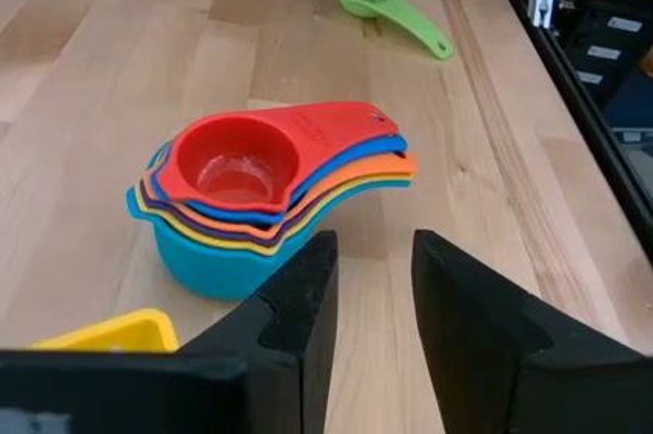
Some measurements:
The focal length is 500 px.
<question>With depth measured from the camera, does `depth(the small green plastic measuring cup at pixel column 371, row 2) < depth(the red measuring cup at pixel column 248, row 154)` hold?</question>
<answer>no</answer>
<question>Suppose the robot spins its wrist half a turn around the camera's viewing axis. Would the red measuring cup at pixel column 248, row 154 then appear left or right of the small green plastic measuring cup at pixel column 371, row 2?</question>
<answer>right</answer>
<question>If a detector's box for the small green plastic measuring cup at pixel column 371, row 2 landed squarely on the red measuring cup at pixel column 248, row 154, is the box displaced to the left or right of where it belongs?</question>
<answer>left</answer>
